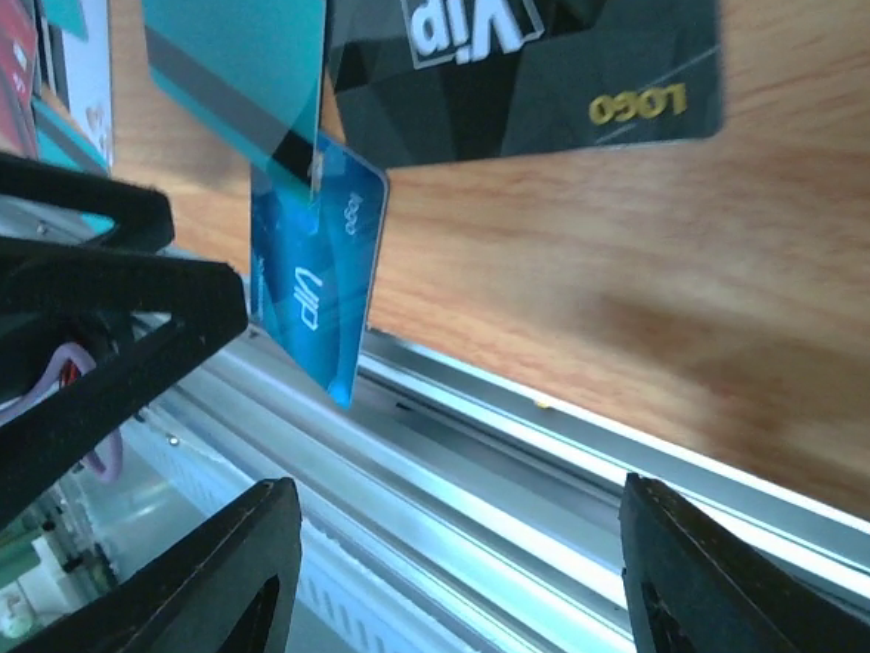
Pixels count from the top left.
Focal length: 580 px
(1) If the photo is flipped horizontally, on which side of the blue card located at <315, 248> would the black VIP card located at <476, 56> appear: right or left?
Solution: Left
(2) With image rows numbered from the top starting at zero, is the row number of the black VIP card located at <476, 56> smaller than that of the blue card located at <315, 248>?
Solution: Yes
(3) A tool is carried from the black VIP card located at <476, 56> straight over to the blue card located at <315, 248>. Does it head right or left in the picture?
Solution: Left
